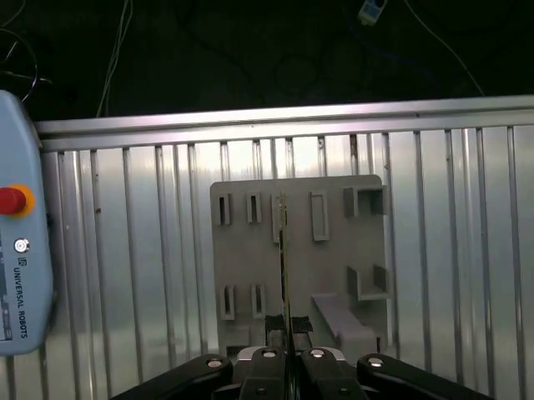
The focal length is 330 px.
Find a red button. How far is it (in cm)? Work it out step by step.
Pixel: (12, 197)
Edges: (13, 188), (13, 213)
Apparent span = 213 - 188 = 25 px
True span: about 2.6 cm
Depth = focal length * true span / apparent span = 330 * 2.6 / 25 = 34.3 cm
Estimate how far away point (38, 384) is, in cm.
40.0
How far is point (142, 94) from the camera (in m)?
1.224
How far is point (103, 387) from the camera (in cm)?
40.3
